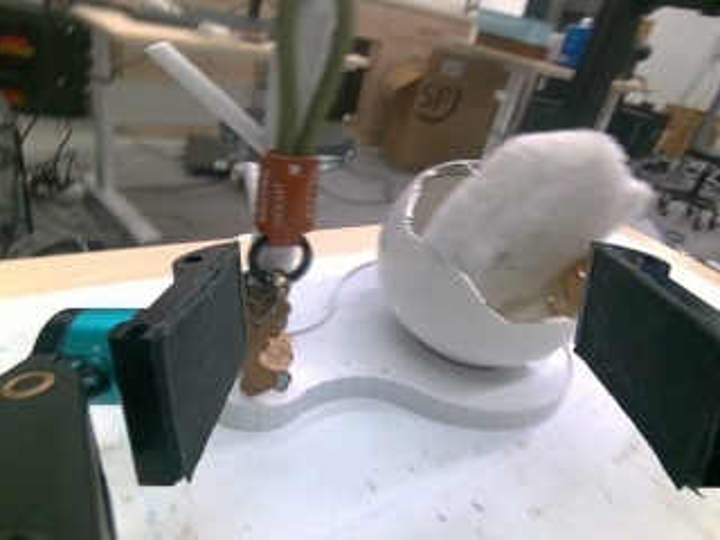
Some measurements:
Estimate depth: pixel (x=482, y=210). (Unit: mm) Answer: 231 mm, roughly.
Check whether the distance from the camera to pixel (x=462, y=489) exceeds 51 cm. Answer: no
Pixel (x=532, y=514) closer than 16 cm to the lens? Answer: no
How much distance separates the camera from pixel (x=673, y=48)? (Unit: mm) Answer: It's roughly 3441 mm from the lens.
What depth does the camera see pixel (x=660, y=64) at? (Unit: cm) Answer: 349.6 cm.
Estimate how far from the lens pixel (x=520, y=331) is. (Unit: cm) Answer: It's 25.1 cm away.
